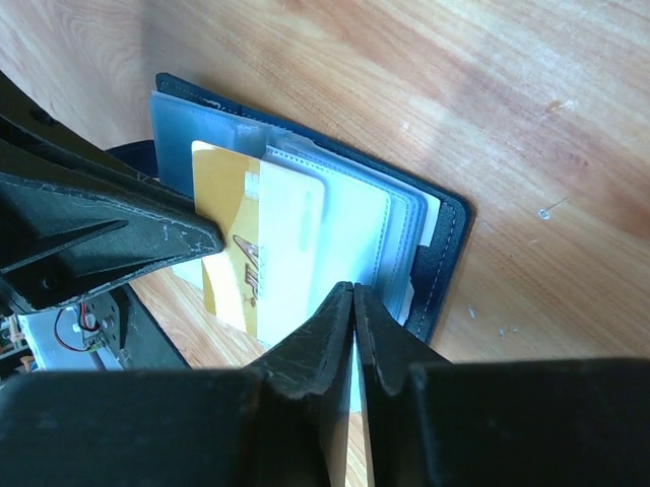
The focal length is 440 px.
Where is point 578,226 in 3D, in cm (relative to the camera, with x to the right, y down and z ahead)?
(6.2, -0.4, 10.2)

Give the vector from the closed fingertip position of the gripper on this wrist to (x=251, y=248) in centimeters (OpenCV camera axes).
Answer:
(-3.5, -1.5, 2.4)

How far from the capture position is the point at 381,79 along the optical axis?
0.426 ft

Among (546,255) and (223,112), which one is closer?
(546,255)

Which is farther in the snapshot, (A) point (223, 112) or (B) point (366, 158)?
(A) point (223, 112)

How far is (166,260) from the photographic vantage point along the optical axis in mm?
182

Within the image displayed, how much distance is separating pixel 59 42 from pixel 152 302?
18.7 centimetres

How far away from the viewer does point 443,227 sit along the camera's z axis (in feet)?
0.413

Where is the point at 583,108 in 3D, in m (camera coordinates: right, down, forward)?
(0.058, -0.031, 0.093)

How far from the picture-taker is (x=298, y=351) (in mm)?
87

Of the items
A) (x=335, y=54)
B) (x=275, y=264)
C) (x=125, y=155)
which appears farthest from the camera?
(x=125, y=155)

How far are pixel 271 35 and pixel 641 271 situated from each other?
0.453 ft

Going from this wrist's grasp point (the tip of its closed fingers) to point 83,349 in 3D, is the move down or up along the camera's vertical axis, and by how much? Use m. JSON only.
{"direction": "down", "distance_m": 0.087}

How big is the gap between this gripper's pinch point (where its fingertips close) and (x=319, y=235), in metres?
0.022

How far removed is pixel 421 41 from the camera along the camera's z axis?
0.116m

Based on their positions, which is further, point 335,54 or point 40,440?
point 335,54

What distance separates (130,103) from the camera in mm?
255

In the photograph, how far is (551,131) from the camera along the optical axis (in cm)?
10.0

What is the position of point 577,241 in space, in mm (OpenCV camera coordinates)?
(63, 0, 103)

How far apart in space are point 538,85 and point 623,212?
0.116 ft

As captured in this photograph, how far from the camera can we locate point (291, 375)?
0.073m

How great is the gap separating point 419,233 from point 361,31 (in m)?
0.063

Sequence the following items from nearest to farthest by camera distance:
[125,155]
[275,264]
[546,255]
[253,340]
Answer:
[546,255] < [275,264] < [125,155] < [253,340]

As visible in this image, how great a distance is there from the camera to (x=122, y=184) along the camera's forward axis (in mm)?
174

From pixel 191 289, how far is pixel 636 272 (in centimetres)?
23.9

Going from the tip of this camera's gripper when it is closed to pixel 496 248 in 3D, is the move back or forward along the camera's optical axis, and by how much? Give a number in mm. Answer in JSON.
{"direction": "back", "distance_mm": 30}

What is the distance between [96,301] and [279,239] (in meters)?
0.301
